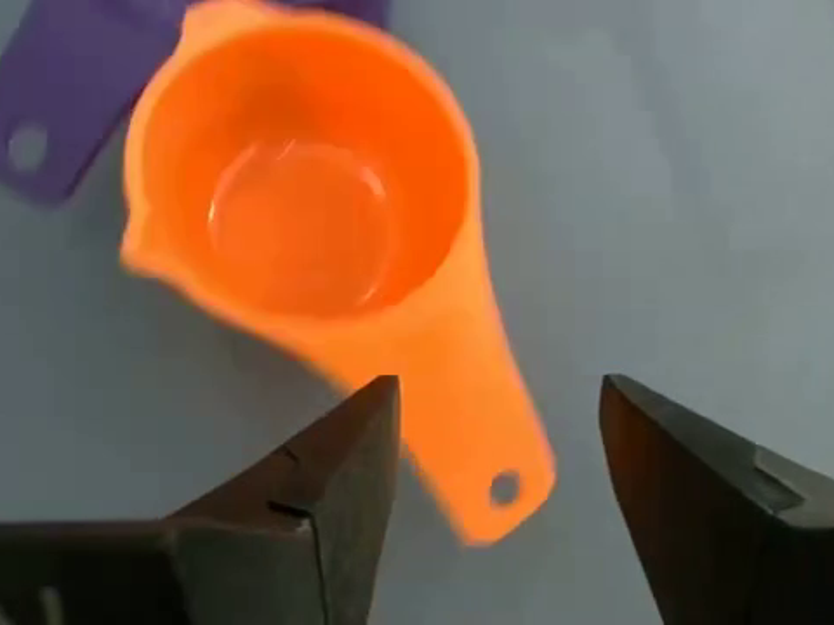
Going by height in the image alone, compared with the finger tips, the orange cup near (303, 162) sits higher.
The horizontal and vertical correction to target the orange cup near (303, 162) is 6.6 cm to the left and 3.7 cm up.
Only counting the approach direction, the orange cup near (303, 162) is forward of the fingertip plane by 10.1 cm.
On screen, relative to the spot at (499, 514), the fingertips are higher.
